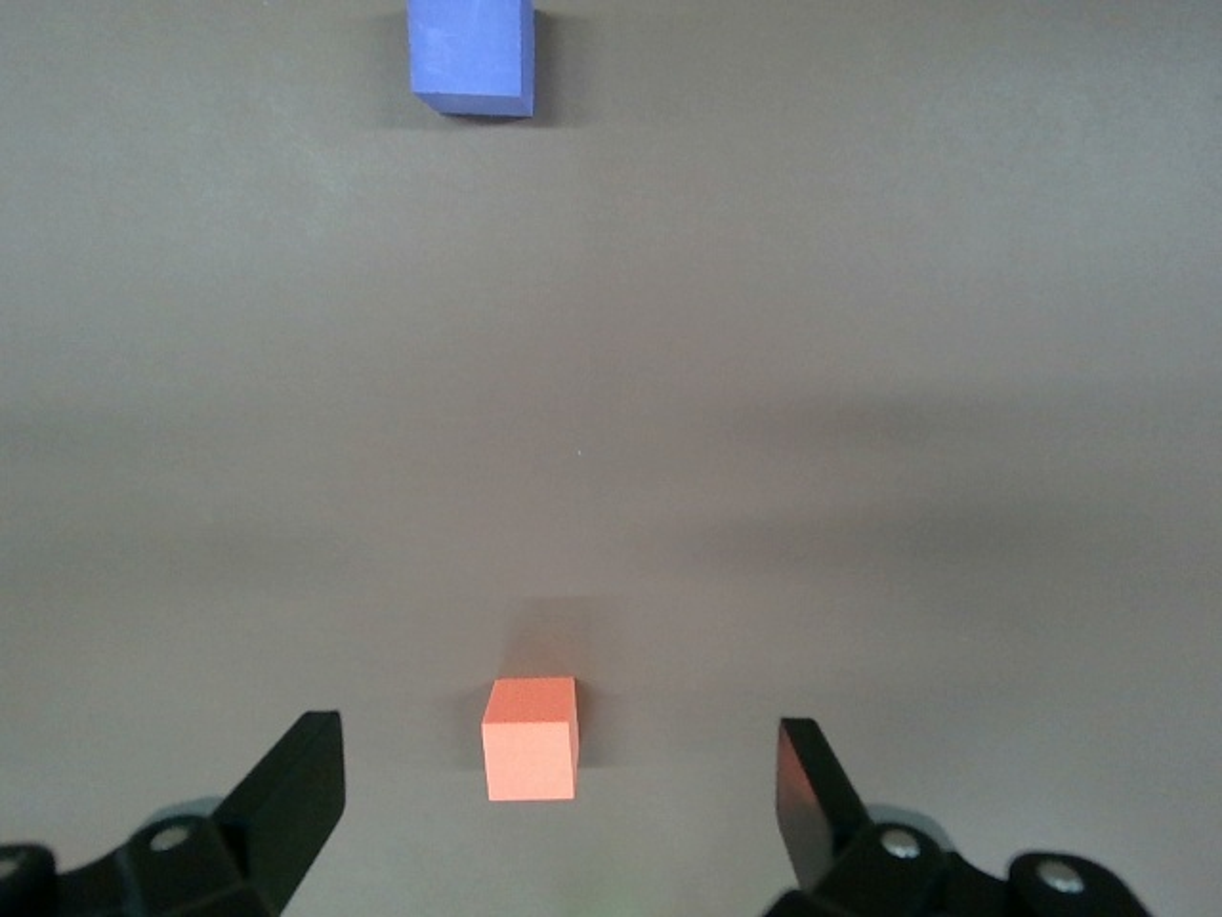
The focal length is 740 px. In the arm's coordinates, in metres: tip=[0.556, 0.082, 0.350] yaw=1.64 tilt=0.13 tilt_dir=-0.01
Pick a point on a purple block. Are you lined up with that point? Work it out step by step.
Purple block: at (472, 54)
Where the gripper would land: (599, 422)
Error right in the image: about -0.063 m
Error up in the image: about 0.215 m
Image right, in the arm's axes = (cos(yaw), sin(yaw)) = (cos(1.64), sin(1.64)) = (-0.069, 0.998)
Image up, in the arm's axes = (-sin(yaw), cos(yaw)) = (-0.998, -0.069)
Move = error right * image right + error up * image up = -0.063 * (-0.069, 0.998) + 0.215 * (-0.998, -0.069) = (-0.210, -0.078) m
Goal = tip + move = (0.556, 0.082) + (-0.210, -0.078) = (0.346, 0.004) m
Length of the move = sqrt((-0.210)^2 + (-0.078)^2) = 0.224 m
Lined up (within 0.02 m)? 0.224 >= 0.02, so no
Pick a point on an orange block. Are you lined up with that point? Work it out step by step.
Orange block: at (531, 738)
Where the gripper would land: (599, 422)
Error right in the image: about -0.049 m
Error up in the image: about -0.212 m
Image right, in the arm's axes = (cos(yaw), sin(yaw)) = (cos(1.64), sin(1.64)) = (-0.069, 0.998)
Image up, in the arm's axes = (-sin(yaw), cos(yaw)) = (-0.998, -0.069)
Move = error right * image right + error up * image up = -0.049 * (-0.069, 0.998) + (-0.212) * (-0.998, -0.069) = (0.215, -0.034) m
Goal = tip + move = (0.556, 0.082) + (0.215, -0.034) = (0.771, 0.048) m
Length of the move = sqrt(0.215^2 + (-0.034)^2) = 0.218 m
Lined up (within 0.02 m)? 0.218 >= 0.02, so no
